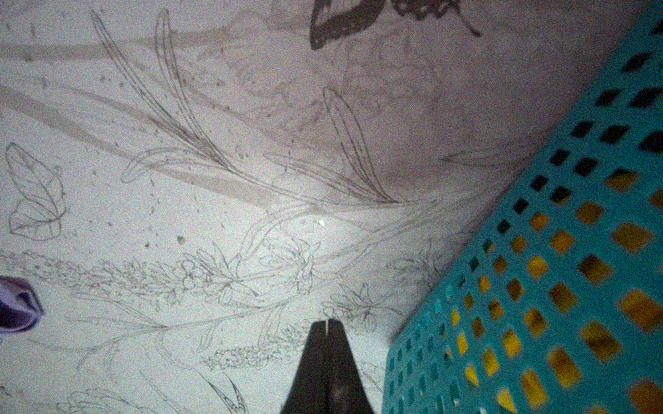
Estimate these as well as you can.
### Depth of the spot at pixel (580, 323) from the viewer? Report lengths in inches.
2.5

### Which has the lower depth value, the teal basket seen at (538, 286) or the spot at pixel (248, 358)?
teal basket seen at (538, 286)

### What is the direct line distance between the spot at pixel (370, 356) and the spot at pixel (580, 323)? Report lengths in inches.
5.7

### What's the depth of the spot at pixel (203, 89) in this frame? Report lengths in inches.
4.2

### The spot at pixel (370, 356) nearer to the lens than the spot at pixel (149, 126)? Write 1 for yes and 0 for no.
0

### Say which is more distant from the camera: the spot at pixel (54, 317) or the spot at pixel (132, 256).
spot at pixel (54, 317)

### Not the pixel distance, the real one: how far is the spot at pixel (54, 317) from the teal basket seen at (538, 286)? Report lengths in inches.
12.1

